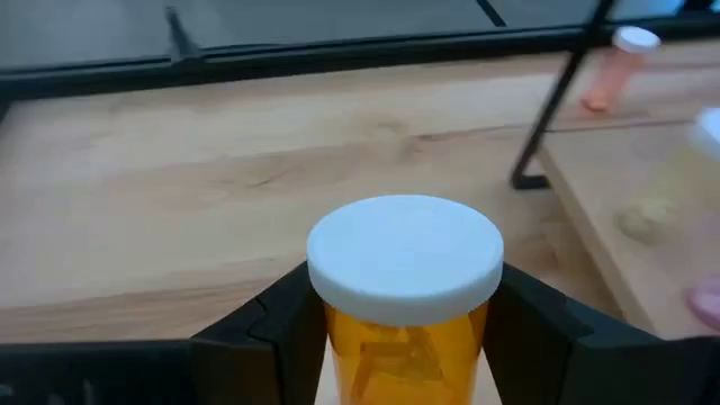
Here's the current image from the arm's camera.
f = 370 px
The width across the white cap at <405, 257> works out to 4cm.
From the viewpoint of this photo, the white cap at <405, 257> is 8cm away.
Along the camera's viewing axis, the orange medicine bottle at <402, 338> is 7cm out.
